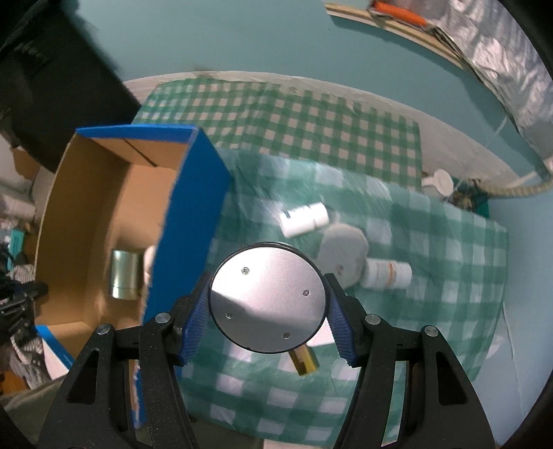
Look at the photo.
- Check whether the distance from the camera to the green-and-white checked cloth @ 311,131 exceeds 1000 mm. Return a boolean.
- false
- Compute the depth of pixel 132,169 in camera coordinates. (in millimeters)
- 282 mm or so.
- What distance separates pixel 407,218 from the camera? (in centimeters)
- It's about 23.0 cm away.
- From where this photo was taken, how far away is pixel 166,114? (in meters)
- That's 0.727 m.
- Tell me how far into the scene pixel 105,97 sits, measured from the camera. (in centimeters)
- Depth: 69.9 cm.
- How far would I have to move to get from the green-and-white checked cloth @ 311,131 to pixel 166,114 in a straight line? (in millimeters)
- Looks like 590 mm.
